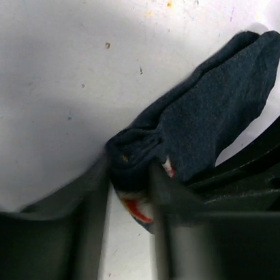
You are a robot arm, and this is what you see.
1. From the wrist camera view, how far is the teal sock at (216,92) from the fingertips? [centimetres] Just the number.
7.9
